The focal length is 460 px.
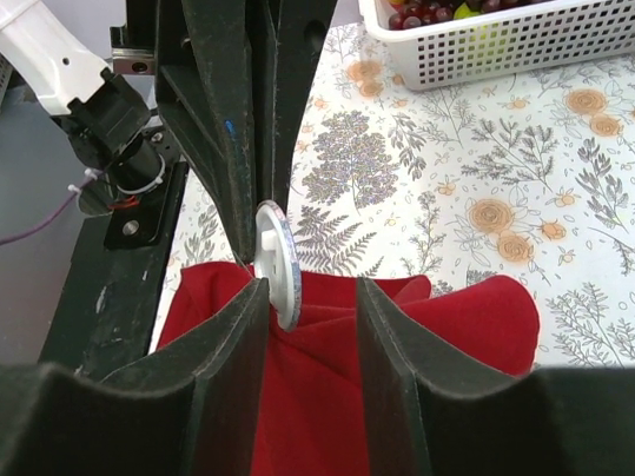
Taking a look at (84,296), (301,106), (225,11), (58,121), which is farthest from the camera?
(84,296)

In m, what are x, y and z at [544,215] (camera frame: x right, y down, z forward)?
(0.210, -0.021, 0.426)

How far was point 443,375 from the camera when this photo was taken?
0.241 ft

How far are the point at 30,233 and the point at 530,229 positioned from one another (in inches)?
22.56

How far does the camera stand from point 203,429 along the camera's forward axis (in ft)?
0.212

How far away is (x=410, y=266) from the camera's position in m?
0.429

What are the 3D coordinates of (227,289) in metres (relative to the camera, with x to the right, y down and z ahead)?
(-0.088, 0.050, 0.455)

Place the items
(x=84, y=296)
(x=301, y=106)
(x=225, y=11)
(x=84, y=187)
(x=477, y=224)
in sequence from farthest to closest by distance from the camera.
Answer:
(x=84, y=187), (x=84, y=296), (x=477, y=224), (x=301, y=106), (x=225, y=11)

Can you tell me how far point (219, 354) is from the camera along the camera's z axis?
0.086m

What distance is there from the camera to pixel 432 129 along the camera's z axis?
518 mm

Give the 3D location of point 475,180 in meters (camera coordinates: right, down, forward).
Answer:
(0.159, -0.058, 0.465)

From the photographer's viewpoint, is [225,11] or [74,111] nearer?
[225,11]

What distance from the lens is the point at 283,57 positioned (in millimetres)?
147

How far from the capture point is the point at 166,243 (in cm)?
51.9

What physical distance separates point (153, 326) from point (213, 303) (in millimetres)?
69

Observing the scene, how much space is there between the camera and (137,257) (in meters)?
0.518

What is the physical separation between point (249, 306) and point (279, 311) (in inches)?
1.51

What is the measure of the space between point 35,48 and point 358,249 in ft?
1.146

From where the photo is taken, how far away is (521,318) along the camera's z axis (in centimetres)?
21.6

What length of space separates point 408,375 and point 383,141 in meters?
0.474

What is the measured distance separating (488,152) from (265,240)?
0.397 meters

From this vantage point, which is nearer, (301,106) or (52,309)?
(301,106)
